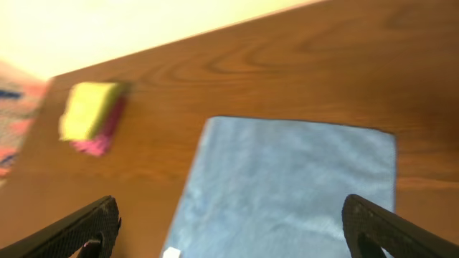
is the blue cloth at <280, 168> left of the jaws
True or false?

false

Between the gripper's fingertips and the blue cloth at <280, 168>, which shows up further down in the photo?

the gripper's fingertips

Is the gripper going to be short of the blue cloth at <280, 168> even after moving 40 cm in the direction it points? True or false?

false

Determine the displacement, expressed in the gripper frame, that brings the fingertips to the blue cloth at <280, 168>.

7.8 cm right, 13.2 cm down, 22.5 cm forward

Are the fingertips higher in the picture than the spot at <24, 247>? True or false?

true

